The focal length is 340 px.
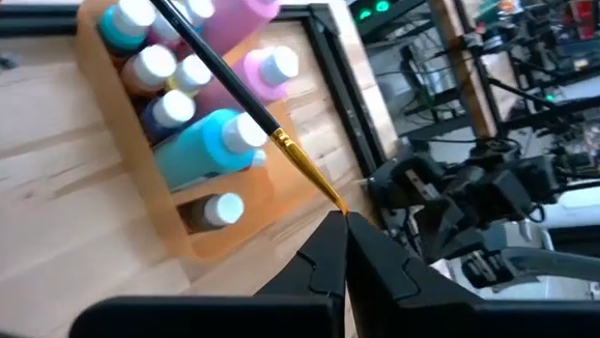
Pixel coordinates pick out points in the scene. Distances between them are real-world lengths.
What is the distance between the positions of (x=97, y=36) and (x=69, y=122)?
85 millimetres

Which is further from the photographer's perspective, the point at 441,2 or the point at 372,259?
the point at 441,2

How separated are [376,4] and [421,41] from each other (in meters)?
0.727

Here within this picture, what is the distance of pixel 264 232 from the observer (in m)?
0.444

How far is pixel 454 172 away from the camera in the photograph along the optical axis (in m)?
0.507

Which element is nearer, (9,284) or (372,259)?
(372,259)

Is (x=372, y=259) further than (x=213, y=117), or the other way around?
(x=213, y=117)

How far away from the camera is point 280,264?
17.68 inches

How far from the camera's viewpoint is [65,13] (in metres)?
0.315

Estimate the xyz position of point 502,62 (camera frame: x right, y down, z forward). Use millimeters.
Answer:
(1113, -585, 1805)

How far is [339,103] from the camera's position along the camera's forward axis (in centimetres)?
61.8

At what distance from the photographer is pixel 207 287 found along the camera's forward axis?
37.1 cm

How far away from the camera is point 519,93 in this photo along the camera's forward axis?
5.820ft

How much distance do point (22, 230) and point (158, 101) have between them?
0.486 feet

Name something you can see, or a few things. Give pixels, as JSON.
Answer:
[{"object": "thin dark-handled paintbrush", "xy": [211, 62]}]

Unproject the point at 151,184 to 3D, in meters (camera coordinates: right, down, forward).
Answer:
(-0.137, 0.014, 0.314)

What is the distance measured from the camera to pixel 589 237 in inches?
160.45

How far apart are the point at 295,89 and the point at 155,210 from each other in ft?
1.017
